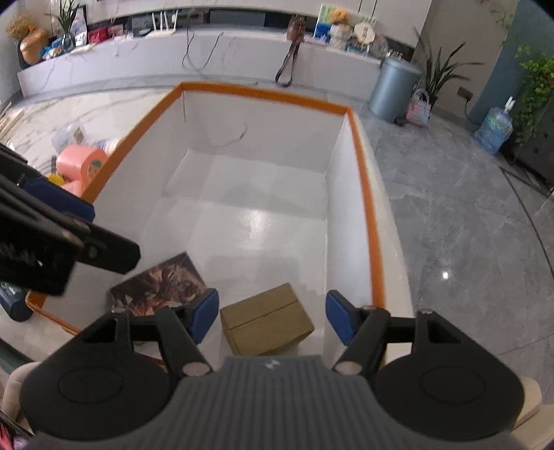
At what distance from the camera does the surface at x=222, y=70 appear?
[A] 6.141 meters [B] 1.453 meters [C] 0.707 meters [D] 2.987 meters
B
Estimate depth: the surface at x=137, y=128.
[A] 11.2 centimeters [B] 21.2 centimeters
B
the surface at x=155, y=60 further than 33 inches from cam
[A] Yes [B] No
A
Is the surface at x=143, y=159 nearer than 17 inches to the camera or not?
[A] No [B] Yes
B
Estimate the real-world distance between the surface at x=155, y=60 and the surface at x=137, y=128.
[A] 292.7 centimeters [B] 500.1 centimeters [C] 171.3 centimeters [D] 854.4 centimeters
C
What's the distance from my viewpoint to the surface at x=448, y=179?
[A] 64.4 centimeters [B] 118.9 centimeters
B
